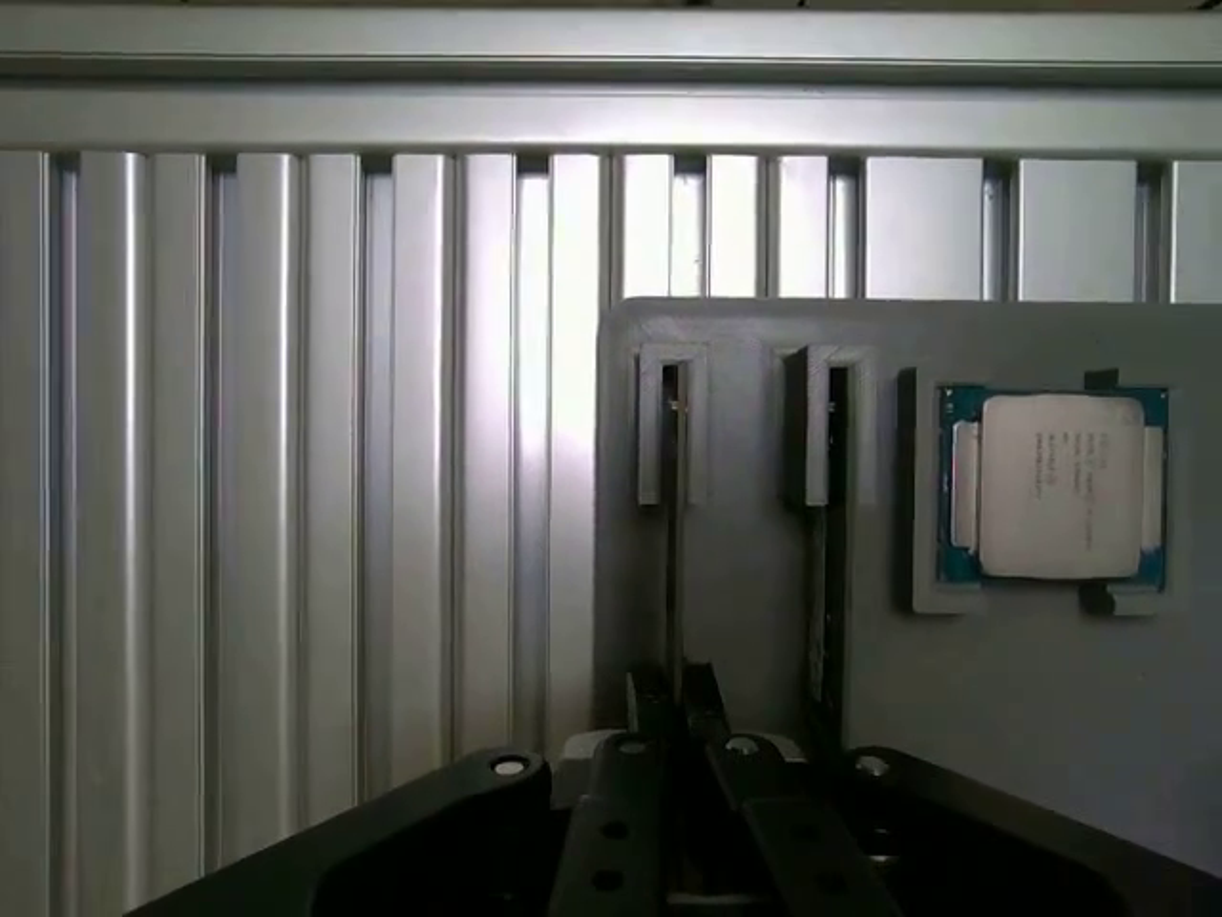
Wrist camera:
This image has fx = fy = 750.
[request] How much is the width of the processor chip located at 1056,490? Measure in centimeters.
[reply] 5.2 centimeters
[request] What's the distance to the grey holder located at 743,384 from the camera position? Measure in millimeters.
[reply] 184 millimeters
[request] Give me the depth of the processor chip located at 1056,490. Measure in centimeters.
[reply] 17.0 centimeters
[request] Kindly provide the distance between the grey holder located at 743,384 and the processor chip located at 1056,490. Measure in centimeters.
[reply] 7.5 centimeters
